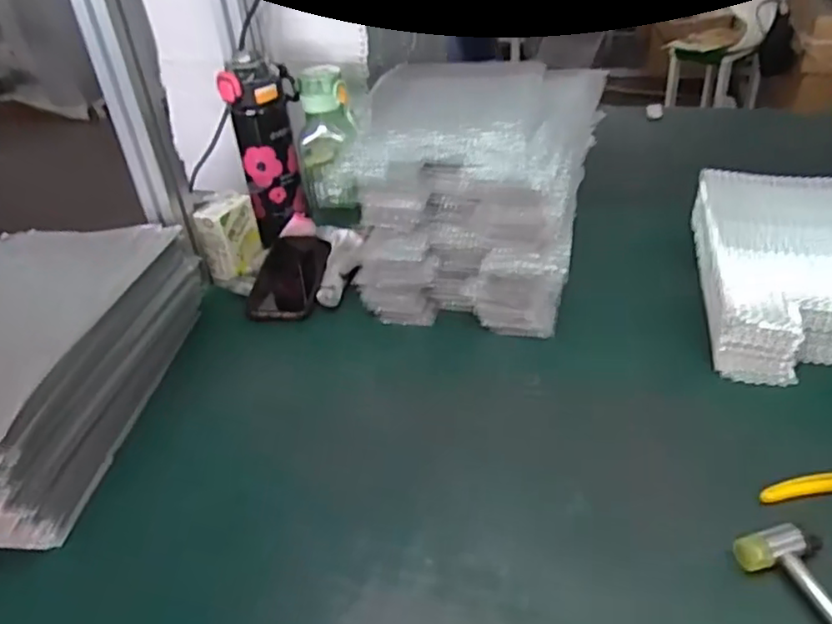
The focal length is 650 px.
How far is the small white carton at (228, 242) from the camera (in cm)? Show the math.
Edge pixels: (216, 195), (239, 276)
True span ≈ 11.0 cm
Span in pixels = √((239 − 216)² + (276 − 195)²) = 84 px
Depth = focal length × true span / span in pixels = 650 × 11.0 / 84 = 85.1 cm
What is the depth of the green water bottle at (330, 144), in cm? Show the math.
Edge pixels: (326, 64), (329, 208)
True span ≈ 19.3 cm
Span in pixels = √((329 − 326)² + (208 − 64)²) = 144 px
Depth = focal length × true span / span in pixels = 650 × 19.3 / 144 = 87.1 cm
